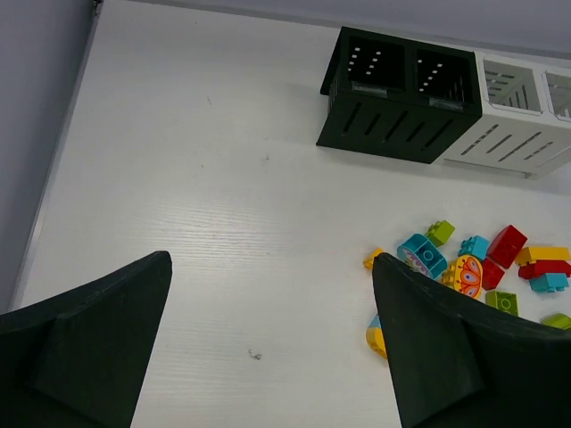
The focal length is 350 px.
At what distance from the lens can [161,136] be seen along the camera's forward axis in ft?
1.67

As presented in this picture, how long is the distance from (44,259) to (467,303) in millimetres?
489

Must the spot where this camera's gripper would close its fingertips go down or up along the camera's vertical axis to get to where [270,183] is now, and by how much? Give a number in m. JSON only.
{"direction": "up", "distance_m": 0.069}

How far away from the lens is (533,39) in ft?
2.21

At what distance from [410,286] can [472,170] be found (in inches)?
21.07

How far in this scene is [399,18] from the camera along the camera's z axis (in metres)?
0.64

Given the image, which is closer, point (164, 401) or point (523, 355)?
point (523, 355)

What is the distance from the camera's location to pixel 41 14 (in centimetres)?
49.2

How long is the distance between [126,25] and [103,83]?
12.3 cm

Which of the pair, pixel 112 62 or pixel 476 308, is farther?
pixel 112 62

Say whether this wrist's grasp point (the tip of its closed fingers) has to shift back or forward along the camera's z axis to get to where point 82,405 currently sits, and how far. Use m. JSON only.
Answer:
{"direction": "back", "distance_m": 0.064}

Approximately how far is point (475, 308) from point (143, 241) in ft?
1.43

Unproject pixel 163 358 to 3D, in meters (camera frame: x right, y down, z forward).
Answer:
(-0.141, 0.166, 0.412)

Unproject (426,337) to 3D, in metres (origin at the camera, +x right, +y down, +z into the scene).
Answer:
(0.039, 0.032, 0.093)

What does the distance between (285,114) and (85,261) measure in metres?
0.35

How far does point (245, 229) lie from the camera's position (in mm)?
478

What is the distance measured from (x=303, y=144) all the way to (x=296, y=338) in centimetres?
28.3

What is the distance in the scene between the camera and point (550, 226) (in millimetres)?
540

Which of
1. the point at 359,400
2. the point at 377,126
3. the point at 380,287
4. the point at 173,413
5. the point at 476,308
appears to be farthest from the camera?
the point at 377,126

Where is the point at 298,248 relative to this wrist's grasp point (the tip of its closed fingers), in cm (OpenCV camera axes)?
(2.8, 2.2, 32.8)

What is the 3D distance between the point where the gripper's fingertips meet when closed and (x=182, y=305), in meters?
0.32

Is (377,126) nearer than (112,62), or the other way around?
(377,126)

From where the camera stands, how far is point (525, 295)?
19.53 inches

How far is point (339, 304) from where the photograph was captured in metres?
0.46

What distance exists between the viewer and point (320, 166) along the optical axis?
0.53 meters

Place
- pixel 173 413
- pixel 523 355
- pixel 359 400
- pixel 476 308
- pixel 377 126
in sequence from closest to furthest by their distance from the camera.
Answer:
pixel 523 355, pixel 476 308, pixel 173 413, pixel 359 400, pixel 377 126

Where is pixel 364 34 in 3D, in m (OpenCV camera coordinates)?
(0.108, -0.242, 0.451)
